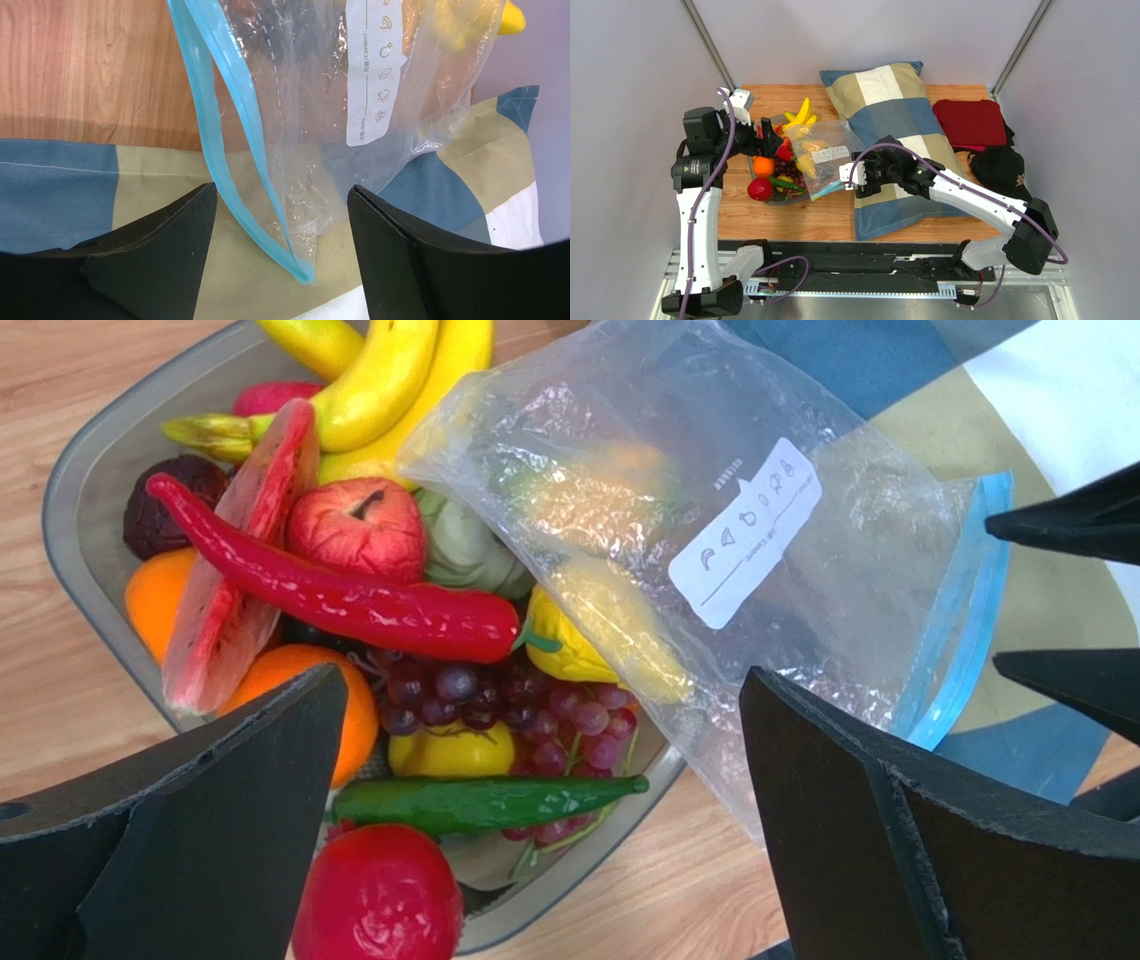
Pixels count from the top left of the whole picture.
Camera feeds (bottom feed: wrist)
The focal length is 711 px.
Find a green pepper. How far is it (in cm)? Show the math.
Pixel: (477, 806)
Endpoints: (486, 777), (488, 831)
Apparent size = sqrt((488 - 486)^2 + (831 - 777)^2) = 54 px
Physical size ≈ 2.6 cm
Distance from the camera = focal length * physical size / apparent size = 711 * 2.6 / 54 = 34.2 cm
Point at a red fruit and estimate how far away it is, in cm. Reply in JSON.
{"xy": [379, 908], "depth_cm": 28.8}
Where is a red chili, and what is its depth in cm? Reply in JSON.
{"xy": [330, 592], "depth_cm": 29.8}
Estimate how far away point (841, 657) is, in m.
0.338
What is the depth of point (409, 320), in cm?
35.9
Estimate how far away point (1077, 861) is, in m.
0.056
